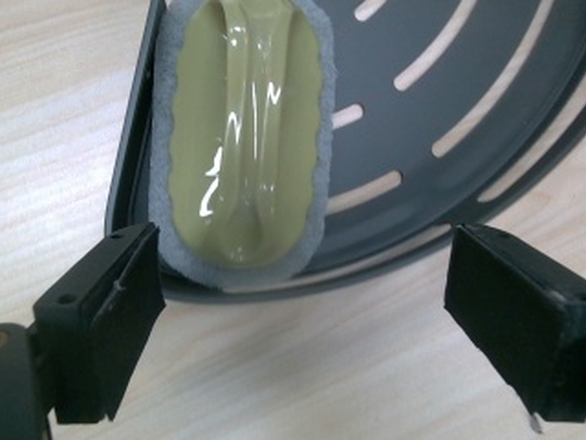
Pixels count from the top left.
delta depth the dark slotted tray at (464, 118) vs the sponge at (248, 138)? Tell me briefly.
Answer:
The dark slotted tray at (464, 118) sits 6.8 centimeters further back.
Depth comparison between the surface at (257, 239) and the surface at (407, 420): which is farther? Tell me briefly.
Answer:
My answer is the surface at (407, 420).
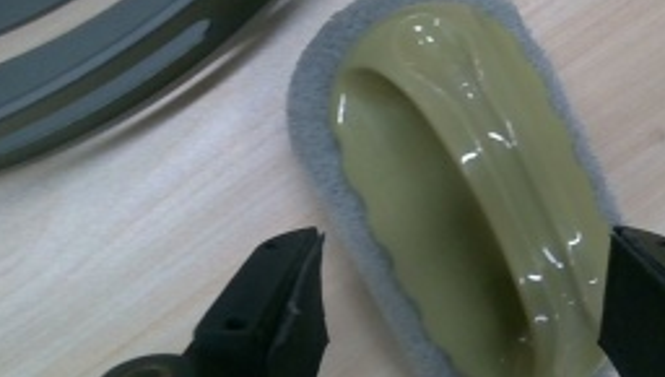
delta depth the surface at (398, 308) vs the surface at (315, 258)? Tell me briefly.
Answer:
The surface at (398, 308) sits 6.3 centimeters further back.
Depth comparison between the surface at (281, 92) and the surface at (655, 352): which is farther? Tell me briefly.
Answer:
My answer is the surface at (281, 92).
